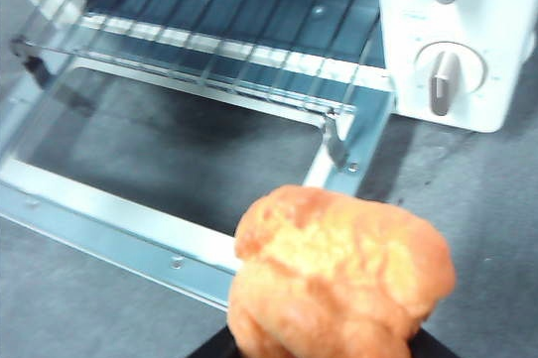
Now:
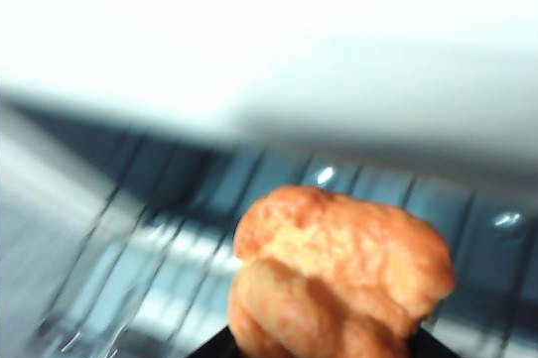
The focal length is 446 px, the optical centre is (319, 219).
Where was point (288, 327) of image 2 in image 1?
moved
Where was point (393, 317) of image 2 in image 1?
moved
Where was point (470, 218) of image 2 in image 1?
[300, 13]
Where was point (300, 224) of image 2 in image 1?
moved
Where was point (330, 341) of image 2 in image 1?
moved
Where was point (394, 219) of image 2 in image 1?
moved
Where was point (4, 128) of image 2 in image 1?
out of view
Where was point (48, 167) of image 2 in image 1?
out of view
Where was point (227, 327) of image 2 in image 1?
on the gripper
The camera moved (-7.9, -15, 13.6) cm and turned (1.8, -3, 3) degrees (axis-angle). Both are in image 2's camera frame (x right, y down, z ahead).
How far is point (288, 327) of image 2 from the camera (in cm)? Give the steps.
In image 1: it moved, so can't triangulate
Depth by eye ≈ 9.7 cm
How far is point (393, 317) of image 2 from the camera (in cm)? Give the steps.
In image 1: it moved, so can't triangulate
Depth by eye ≈ 10.2 cm
